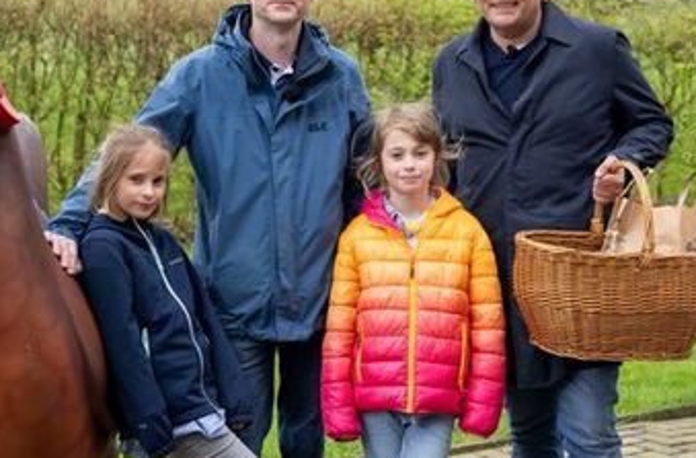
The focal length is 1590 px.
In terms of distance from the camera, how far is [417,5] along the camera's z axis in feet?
41.7

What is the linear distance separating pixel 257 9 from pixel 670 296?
154cm

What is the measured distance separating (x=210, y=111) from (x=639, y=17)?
1070cm

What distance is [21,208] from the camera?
4342 millimetres

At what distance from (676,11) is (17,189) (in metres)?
11.7

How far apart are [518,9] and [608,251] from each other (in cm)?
81

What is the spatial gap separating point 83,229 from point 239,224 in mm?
500

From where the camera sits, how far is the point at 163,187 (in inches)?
184

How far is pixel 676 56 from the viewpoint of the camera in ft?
43.5

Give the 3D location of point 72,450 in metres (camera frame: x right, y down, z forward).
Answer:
(-0.75, 0.60, 4.41)

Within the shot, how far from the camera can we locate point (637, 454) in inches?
295

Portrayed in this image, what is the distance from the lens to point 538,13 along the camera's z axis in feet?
16.2

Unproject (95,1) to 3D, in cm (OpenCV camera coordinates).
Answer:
(-187, -170, 1195)

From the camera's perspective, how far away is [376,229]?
4896 millimetres

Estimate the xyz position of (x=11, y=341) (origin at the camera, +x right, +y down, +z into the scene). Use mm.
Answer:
(-883, 296, 4262)

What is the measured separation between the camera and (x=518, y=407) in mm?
5235

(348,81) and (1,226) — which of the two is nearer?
(1,226)

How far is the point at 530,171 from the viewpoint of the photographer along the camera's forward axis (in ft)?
16.0

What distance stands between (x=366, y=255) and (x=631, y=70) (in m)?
1.01

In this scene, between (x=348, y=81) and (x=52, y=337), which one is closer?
(x=52, y=337)
